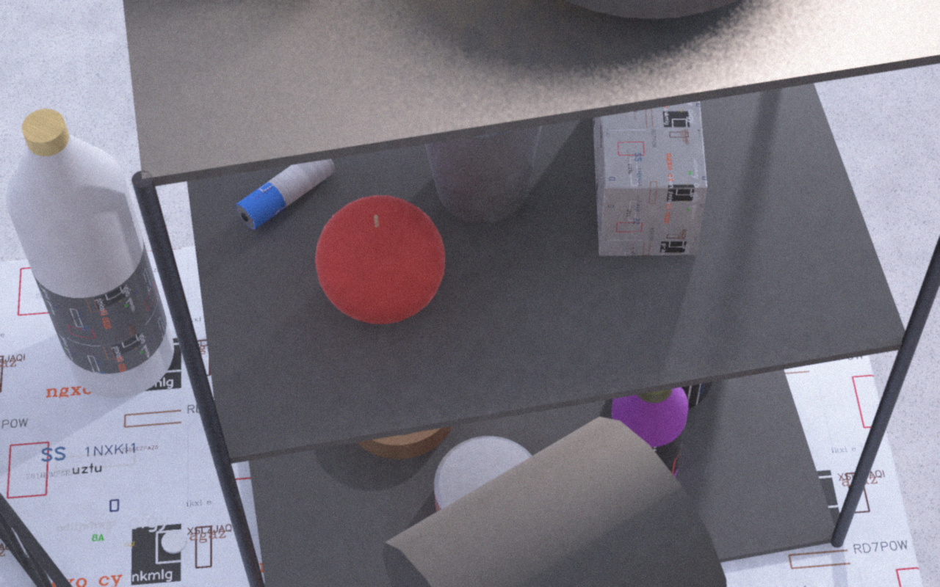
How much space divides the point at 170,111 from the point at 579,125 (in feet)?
1.411

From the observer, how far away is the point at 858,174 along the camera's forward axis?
251.4 cm

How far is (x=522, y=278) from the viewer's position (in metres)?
1.205

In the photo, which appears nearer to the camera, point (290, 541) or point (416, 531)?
point (416, 531)

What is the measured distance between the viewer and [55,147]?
127.3 centimetres

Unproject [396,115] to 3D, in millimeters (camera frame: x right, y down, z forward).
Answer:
(-36, -89, 905)

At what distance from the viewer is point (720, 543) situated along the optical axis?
1423 mm

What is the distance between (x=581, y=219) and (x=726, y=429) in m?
0.323

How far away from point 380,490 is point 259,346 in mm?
306

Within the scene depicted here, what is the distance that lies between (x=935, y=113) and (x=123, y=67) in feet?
3.819

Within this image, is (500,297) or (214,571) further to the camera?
(214,571)

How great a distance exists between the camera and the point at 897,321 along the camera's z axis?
46.56 inches

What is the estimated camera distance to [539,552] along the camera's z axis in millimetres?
726

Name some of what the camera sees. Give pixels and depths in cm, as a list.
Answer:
- battery (283, 191): 122.3 cm
- coin (174, 541): 143.7 cm

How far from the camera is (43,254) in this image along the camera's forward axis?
1.335 metres

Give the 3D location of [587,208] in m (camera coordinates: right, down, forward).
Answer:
(0.080, -0.058, 1.235)

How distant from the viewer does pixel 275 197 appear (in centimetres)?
122.1

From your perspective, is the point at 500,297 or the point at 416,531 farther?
the point at 500,297
